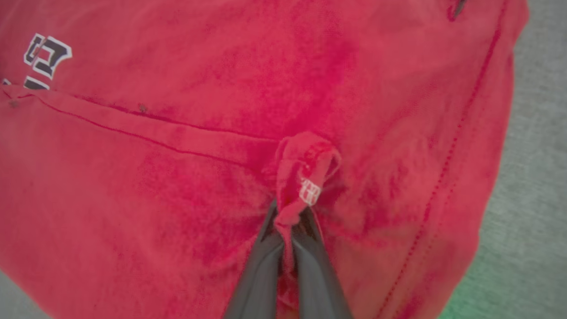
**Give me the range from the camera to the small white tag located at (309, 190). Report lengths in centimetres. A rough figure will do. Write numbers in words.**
eight centimetres

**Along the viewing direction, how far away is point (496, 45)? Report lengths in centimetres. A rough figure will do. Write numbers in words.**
nine centimetres

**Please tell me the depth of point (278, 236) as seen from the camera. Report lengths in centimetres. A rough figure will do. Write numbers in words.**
eight centimetres

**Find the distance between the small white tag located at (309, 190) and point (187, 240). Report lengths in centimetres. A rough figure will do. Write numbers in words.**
six centimetres

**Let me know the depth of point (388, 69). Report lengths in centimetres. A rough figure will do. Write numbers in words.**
ten centimetres

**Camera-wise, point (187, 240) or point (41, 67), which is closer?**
point (187, 240)

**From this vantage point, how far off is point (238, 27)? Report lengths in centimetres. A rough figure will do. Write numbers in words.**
twelve centimetres

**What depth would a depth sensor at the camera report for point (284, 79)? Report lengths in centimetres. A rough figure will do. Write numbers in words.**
eleven centimetres

